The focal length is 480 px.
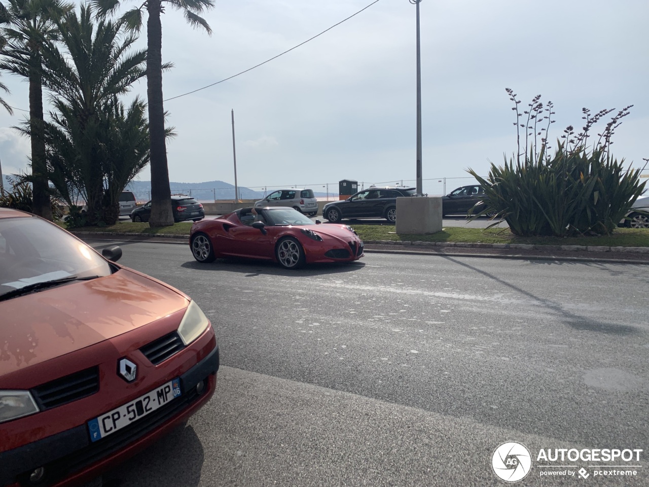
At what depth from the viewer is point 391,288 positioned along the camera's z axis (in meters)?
7.33

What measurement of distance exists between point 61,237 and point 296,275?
522 centimetres

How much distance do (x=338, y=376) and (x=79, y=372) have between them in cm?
212

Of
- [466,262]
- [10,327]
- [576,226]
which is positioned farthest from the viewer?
[576,226]

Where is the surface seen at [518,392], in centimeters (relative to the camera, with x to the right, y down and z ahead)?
(143, 109, 354)

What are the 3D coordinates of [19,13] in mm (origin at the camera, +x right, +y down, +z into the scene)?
(-14454, -10898, 22906)

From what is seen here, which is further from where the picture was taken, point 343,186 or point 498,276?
point 343,186

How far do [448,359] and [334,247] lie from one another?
5.25m

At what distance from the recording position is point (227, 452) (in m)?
2.85

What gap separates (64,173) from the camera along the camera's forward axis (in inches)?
826

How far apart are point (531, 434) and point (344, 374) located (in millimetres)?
1499

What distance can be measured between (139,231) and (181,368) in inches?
697

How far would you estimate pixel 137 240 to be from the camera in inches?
690

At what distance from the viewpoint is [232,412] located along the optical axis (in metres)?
3.38

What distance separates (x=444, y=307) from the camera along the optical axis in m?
6.09

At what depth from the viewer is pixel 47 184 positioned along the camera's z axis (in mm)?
21516

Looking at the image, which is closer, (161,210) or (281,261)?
(281,261)

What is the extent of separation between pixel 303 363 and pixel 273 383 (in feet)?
1.54

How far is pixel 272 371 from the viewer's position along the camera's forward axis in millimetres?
4102

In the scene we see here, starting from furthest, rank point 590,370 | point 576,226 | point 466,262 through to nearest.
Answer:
1. point 576,226
2. point 466,262
3. point 590,370

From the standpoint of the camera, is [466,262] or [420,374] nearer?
[420,374]

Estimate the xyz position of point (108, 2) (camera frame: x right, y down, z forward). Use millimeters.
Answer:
(-8823, -9839, 19766)

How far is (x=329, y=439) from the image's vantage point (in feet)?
9.67
